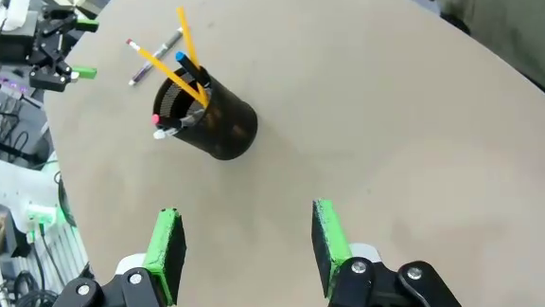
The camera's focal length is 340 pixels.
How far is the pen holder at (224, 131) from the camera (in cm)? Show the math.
Actual size ~ 12.4 cm
Edge pixels: (164, 83), (247, 149)
Size in the image = sqrt((247 - 164)**2 + (149 - 83)**2) = 106 px
Distance from the camera = focal length * actual size / size in the image = 340 * 12.4 / 106 = 39.8 cm
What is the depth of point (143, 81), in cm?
55.6
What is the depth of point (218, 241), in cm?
39.2
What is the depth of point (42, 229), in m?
0.77
